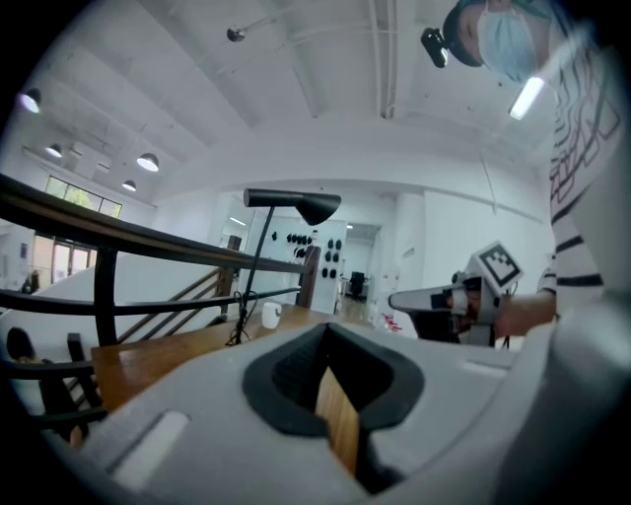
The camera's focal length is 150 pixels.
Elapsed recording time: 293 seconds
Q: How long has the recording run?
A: 293 seconds
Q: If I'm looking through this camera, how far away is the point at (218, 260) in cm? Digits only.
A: 54
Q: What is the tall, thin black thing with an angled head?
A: It is a black desk lamp.
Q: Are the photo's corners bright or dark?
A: The corners are dark, as in a fisheye view.
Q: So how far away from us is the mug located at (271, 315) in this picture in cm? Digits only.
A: 57
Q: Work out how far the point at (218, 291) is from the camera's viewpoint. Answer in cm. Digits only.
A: 204
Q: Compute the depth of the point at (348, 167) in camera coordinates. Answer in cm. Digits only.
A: 188
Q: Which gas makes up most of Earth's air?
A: Nitrogen
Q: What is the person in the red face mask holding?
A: The mask is light blue; they're holding a gripper device with a square marker.
